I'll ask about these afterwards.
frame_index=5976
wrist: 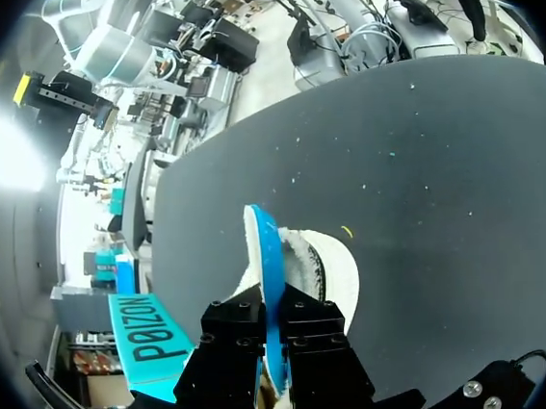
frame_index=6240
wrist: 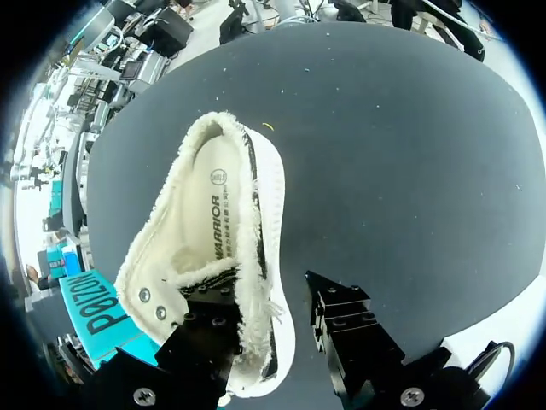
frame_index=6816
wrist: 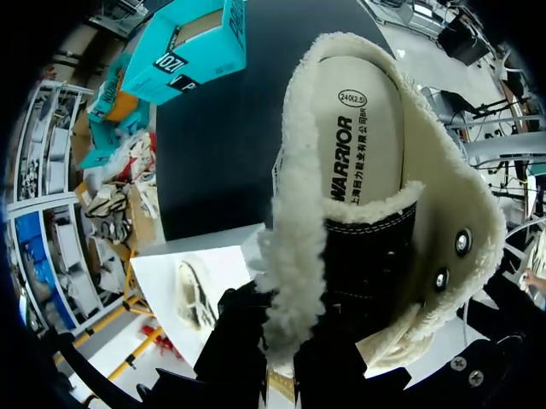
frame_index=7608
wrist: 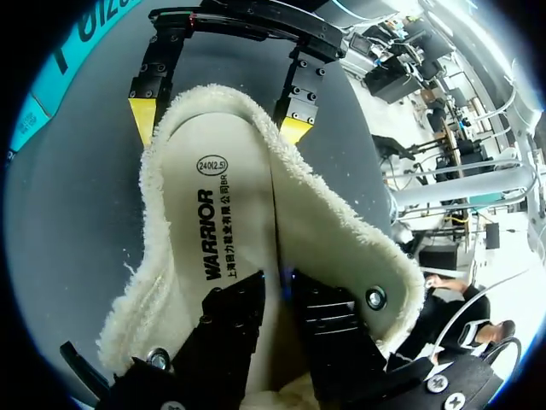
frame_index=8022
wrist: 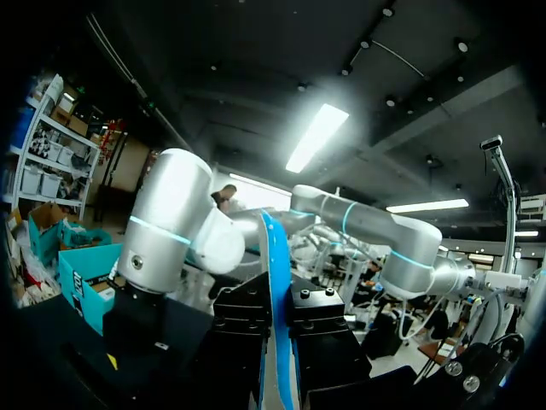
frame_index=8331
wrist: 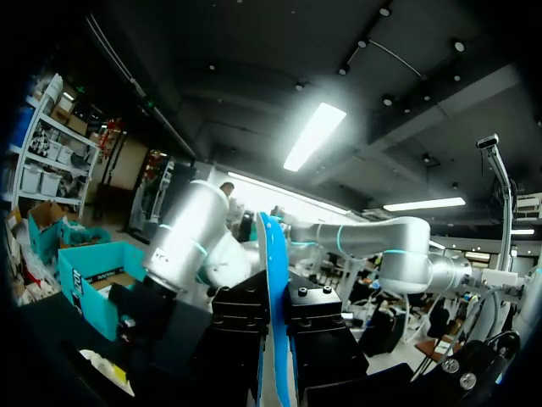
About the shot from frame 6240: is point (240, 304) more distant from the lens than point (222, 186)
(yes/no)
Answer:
no
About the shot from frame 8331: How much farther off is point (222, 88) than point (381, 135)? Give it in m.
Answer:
0.41
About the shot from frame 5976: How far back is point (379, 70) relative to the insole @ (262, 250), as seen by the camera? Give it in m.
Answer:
0.04
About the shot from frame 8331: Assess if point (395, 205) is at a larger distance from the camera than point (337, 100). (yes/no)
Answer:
yes
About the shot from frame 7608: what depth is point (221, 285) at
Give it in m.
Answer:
0.09
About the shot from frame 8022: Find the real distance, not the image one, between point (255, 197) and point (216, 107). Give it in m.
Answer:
2.62
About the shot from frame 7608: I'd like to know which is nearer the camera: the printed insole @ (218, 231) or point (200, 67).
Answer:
printed insole @ (218, 231)
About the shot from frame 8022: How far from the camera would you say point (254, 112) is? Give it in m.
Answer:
2.73
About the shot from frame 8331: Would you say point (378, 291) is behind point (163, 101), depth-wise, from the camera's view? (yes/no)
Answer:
no
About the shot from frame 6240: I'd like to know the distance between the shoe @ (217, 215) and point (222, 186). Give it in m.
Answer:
0.02
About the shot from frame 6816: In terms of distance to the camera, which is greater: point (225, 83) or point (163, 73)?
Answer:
point (225, 83)
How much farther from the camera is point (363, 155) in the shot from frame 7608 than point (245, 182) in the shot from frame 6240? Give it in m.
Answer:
0.10
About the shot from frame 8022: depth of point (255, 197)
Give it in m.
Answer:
4.83
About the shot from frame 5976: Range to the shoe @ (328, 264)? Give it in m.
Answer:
0.12
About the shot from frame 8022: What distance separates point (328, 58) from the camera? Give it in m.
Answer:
1.34
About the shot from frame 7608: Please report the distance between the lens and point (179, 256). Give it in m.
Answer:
0.08
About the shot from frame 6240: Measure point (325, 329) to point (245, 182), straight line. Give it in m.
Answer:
0.08
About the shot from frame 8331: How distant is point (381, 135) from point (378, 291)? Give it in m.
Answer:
2.00
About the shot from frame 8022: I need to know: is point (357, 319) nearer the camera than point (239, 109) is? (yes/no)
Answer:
yes
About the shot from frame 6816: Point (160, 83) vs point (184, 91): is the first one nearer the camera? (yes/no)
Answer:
yes
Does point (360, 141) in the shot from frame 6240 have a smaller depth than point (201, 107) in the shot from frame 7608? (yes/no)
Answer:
no
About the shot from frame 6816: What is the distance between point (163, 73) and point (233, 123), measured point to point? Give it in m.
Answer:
0.22
